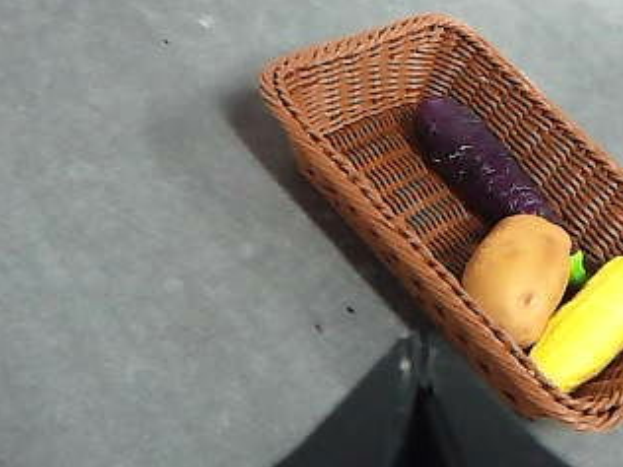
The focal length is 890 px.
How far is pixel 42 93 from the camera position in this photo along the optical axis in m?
0.568

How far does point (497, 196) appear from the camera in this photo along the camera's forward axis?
56.9cm

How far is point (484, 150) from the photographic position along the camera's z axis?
1.921ft

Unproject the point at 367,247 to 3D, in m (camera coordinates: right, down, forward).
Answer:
(0.035, 0.009, 0.557)

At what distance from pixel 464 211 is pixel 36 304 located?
27.1 cm

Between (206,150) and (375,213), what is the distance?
0.428ft

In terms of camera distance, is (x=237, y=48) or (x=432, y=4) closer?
(x=237, y=48)

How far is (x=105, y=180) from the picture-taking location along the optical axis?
539 millimetres

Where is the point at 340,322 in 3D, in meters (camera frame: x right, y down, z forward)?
(0.017, 0.051, 0.517)

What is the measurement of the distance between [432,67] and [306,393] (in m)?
0.275

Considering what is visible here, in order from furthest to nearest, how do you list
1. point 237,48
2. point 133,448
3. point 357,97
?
point 237,48
point 357,97
point 133,448

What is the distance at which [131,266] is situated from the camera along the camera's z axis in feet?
1.656

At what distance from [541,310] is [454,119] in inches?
6.60

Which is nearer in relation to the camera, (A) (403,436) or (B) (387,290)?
(A) (403,436)

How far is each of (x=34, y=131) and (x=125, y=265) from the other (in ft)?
0.351

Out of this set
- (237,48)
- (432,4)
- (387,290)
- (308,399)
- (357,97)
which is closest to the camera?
(308,399)

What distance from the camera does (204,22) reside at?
65.6cm

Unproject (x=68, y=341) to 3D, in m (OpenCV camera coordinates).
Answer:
(-0.119, 0.053, 0.467)

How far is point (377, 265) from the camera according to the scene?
55.1 cm

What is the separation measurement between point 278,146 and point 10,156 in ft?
0.527

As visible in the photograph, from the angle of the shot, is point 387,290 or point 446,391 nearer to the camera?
point 446,391

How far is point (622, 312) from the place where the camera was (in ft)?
1.660

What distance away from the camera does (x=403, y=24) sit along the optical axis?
23.76 inches
